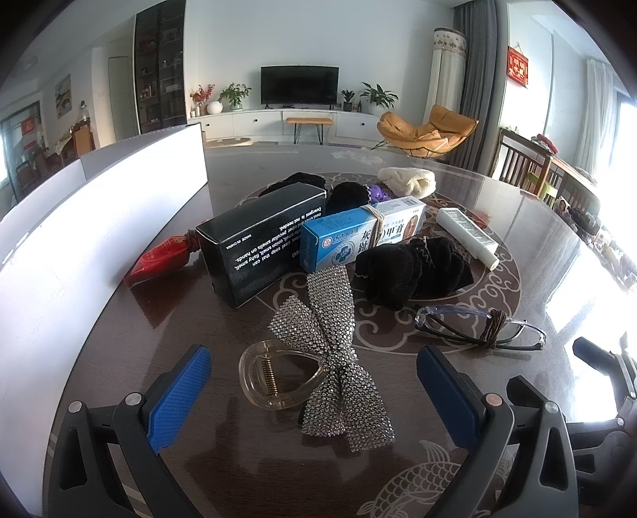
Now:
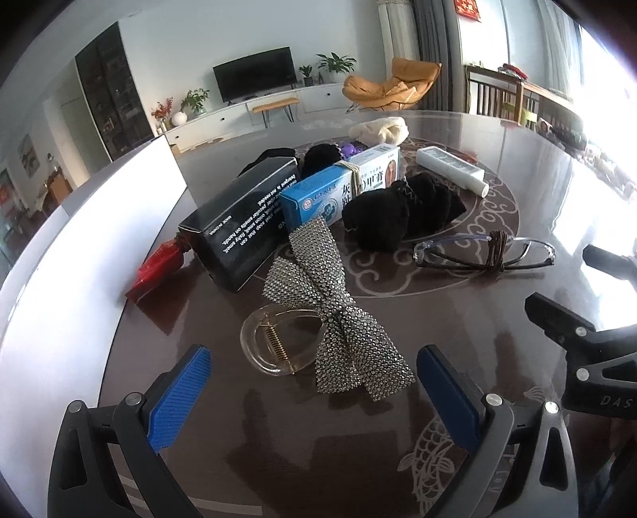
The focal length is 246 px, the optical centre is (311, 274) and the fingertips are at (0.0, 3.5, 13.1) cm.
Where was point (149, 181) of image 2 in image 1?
[173, 167]
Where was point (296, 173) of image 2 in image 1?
[322, 206]
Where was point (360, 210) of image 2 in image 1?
[377, 264]
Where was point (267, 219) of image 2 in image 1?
[284, 245]
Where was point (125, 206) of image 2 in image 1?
[143, 187]
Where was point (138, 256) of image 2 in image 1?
[141, 240]
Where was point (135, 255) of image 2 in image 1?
[139, 239]
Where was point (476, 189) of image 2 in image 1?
[486, 261]
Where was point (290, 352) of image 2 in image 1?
[281, 388]
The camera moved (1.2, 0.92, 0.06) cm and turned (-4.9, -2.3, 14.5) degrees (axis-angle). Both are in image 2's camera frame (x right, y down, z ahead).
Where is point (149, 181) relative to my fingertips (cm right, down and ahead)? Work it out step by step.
Match in image 1: (173, 167)
Lens distortion: too large to triangulate
Depth ≈ 22.9 cm
Right of the camera ≈ -19.2 cm
Down from the camera ≈ -11.0 cm
Offset = (right, down, depth) - fingertips = (-19.2, -11.0, 22.9) - (0.0, 3.5, 13.1) = (-19.2, -14.5, 9.8) cm
Between the fingers? no
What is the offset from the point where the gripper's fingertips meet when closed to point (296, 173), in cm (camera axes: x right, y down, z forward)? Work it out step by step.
Match in image 1: (322, 206)
Lens distortion: small
With the camera's turn undone = (322, 206) rotated by (4.9, 2.3, -14.5) degrees = (312, 181)
Disparity in x = 312 - 296 = 16 px
Pixels from centre = 312 - 311 = 1 px
Depth = (focal length × move right - pixels from centre × move ahead) / disparity = (246 × 1.2 - 1 × 0.06) / 16 = (295.2 - 0.06) / 16 = 295.14 / 16 = 18.4 cm
Right of the camera ≈ -1.2 cm
Down from the camera ≈ -8.1 cm
Offset = (right, down, depth) - fingertips = (-1.2, -8.1, 18.4) - (0.0, 3.5, 13.1) = (-1.2, -11.6, 5.3) cm
Between the fingers? no
